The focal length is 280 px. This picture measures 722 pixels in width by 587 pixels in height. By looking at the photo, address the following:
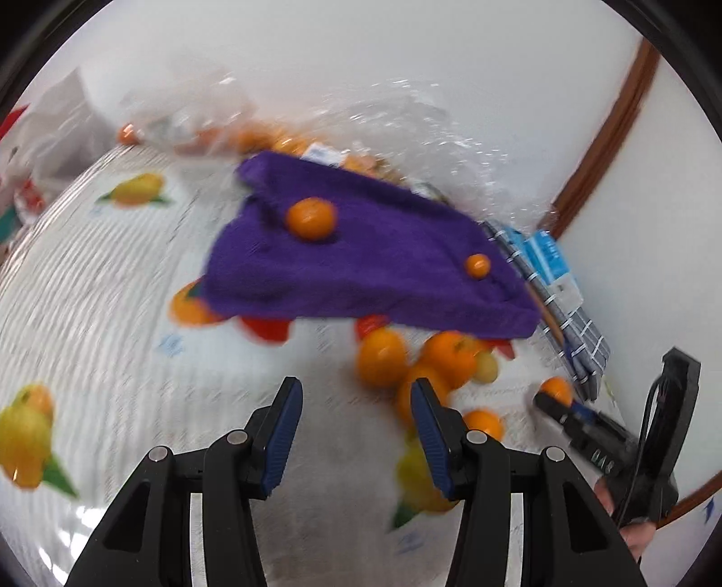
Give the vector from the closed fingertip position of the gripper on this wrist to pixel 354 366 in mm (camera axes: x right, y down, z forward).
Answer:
(-1, 0, 48)

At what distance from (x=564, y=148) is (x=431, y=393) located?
76.7cm

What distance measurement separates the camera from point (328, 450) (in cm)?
13.4

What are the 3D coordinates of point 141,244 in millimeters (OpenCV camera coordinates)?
(-165, -53, 162)

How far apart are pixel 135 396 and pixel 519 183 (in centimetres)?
76.6

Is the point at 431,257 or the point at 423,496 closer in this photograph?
the point at 423,496

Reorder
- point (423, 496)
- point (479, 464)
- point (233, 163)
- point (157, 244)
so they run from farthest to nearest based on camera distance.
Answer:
point (233, 163), point (157, 244), point (423, 496), point (479, 464)

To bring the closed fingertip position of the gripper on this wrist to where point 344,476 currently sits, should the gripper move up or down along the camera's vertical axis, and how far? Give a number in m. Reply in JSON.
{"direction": "down", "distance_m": 0.049}

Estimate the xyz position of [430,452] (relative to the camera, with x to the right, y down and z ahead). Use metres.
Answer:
(0.025, 0.046, 0.082)

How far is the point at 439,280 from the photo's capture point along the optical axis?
28.8 centimetres

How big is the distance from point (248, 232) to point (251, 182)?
0.297ft

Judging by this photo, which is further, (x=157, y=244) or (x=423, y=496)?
(x=157, y=244)

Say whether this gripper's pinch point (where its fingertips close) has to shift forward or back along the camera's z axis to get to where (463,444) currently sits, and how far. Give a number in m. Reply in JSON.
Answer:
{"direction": "back", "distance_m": 0.058}

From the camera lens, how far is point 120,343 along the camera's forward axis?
0.115 metres

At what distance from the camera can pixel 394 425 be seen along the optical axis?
16.0 cm

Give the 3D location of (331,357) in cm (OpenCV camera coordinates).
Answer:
(-1.6, 2.8, 17.6)

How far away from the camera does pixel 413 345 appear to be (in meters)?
0.213

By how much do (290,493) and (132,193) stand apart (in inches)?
11.18

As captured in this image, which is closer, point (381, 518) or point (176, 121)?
point (381, 518)

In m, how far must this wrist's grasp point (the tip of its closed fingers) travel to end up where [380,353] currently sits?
0.033

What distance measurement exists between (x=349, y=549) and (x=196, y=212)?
0.891 feet

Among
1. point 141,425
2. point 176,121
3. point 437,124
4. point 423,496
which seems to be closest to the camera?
point 141,425

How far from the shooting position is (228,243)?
142 millimetres

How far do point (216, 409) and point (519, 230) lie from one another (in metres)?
0.640

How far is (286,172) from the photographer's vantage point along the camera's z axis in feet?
0.904

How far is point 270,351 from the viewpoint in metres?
0.159

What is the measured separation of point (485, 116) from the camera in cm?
41.1
